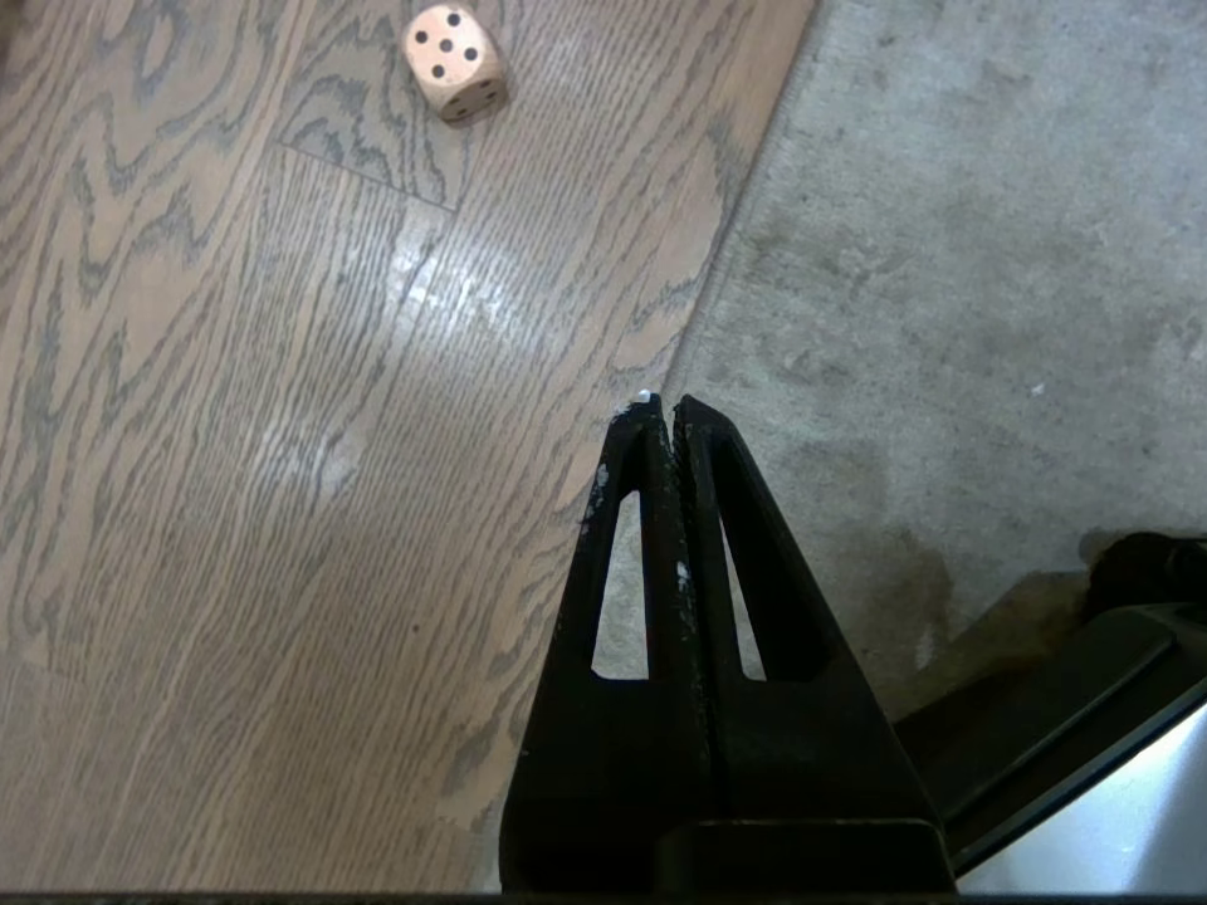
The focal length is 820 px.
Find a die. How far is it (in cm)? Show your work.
Pixel: (455, 62)
Edge pixels: (415, 78), (492, 41)
Size in the image = √((492 − 415)² + (78 − 41)²) = 85 px
Actual size ≈ 4.9 cm
Depth = focal length × actual size ÷ size in the image = 820 × 4.9 ÷ 85 = 47.3 cm
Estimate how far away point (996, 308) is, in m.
0.523
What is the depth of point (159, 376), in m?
0.541
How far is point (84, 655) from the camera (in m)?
0.570
